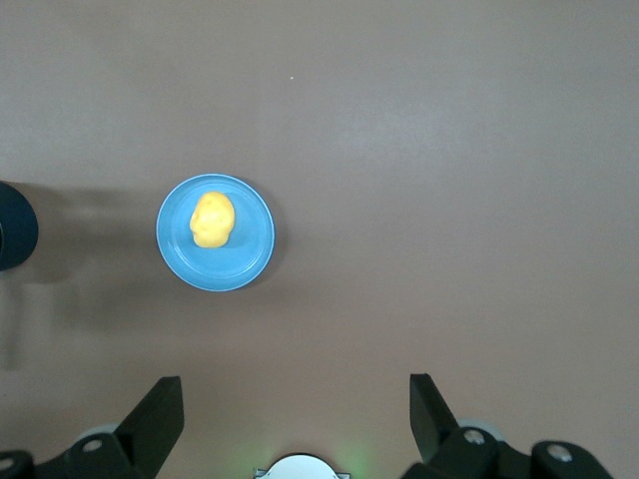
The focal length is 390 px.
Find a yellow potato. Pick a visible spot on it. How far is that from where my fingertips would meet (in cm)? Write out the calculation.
Where the fingertips would meet: pixel (296, 381), depth ≈ 16.4 cm
Yellow potato: pixel (212, 225), depth ≈ 61.1 cm
Forward = object depth − fingertip depth = 61.1 − 16.4 = 44.7 cm
Right of the fingertips ≈ -16.3 cm
Down from the fingertips ≈ -8.5 cm
Straight-line distance = √(forward² + right² + down²) = √(44.7² + (-16.3)² + (-8.5)²) = 48.3 cm
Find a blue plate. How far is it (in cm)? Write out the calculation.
Pixel: (225, 268)
Edge pixels: (157, 232), (274, 232)
Size in pixels = 274 − 157 = 117 px
Real size ≈ 19.7 cm
Depth = focal length × real size ÷ size in pixels = 390 × 19.7 ÷ 117 = 65.7 cm
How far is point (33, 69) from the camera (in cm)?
62.6
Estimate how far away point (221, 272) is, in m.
0.669
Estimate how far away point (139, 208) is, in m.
0.659
